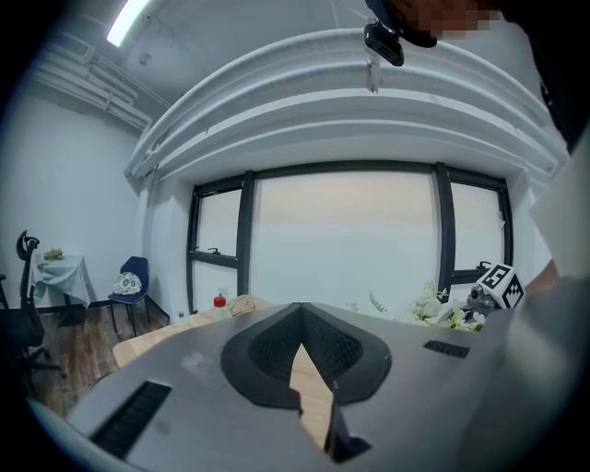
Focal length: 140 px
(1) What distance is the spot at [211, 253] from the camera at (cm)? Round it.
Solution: 138 cm or so.
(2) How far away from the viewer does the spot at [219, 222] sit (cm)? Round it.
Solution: It's 138 cm away.
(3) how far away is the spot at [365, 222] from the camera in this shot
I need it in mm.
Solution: Estimated at 968 mm.
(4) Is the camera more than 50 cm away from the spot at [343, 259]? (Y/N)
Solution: Y
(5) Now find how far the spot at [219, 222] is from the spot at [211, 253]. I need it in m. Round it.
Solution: I get 0.35 m.
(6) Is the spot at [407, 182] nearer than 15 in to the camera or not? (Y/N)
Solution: N
